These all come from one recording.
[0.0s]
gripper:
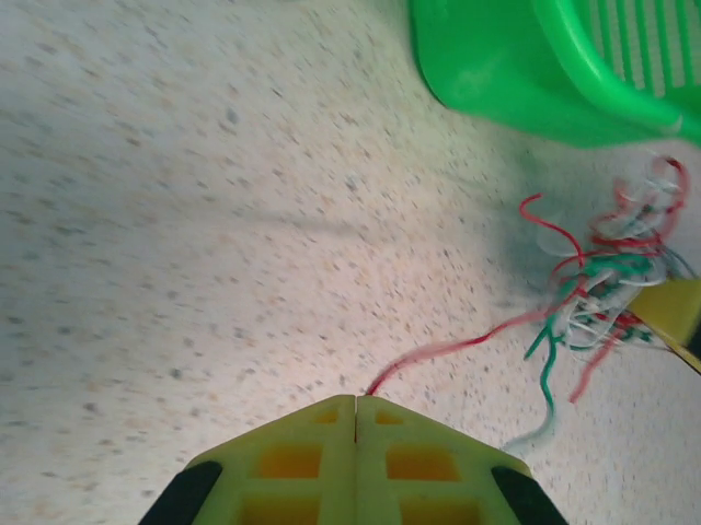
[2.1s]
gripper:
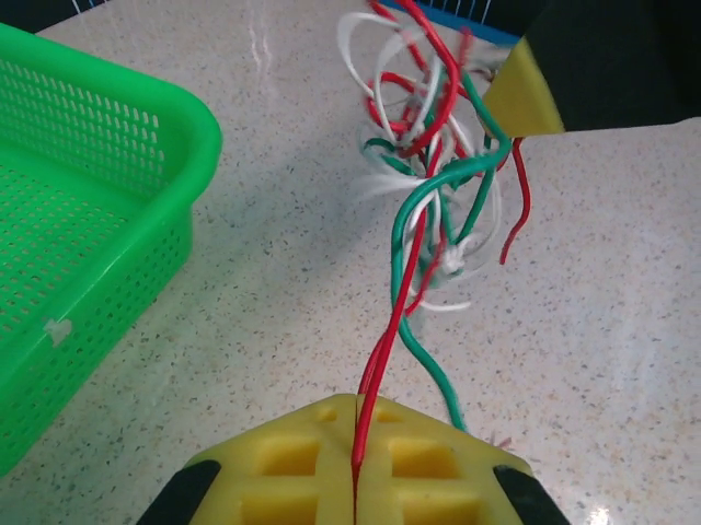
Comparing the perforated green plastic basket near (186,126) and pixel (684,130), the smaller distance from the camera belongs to the perforated green plastic basket near (186,126).
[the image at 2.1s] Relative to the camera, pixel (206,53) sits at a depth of 17.7 in.
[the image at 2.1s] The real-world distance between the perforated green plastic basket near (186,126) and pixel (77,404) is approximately 6.7 in.
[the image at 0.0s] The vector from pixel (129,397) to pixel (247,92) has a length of 5.1 in.
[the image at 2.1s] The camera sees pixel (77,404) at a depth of 9.4 in.
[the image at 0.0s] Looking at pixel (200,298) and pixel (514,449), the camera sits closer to pixel (200,298).
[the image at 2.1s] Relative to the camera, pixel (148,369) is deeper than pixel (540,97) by 4.2 in.
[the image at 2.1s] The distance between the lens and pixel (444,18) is 21.3 in.
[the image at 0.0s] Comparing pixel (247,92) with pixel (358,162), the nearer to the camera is pixel (247,92).
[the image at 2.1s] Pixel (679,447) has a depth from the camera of 9.7 in.
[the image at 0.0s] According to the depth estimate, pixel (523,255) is 11.4 in from the camera.
